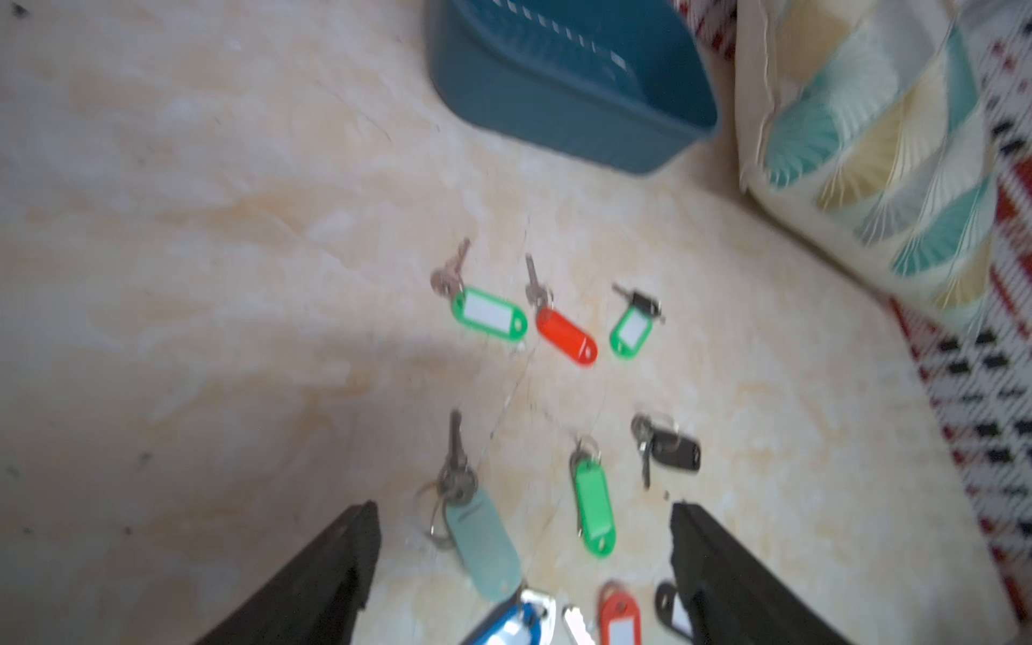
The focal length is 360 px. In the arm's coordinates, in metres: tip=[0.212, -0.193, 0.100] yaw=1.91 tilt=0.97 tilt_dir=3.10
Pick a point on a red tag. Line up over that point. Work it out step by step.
Red tag: at (564, 334)
Where the gripper would land: (428, 507)
Gap right in the picture ≈ 0.078 m
Gap up in the picture ≈ 0.093 m
Picture right, in the arm's axes = (cos(yaw), sin(yaw)) = (cos(1.91), sin(1.91)) = (-0.333, 0.943)
Picture up, in the arm's axes = (-sin(yaw), cos(yaw)) = (-0.943, -0.333)
Move = gap right · picture right + gap up · picture up = 0.078 · (-0.333, 0.943) + 0.093 · (-0.943, -0.333) = (-0.114, 0.043) m
Goal = tip + move = (0.212, -0.193) + (-0.114, 0.043) = (0.098, -0.150) m
Length of the move = √((-0.114)² + 0.043²) = 0.122 m
Lined up to begin with (within 0.02 m)? 0.122 ≥ 0.02, so no
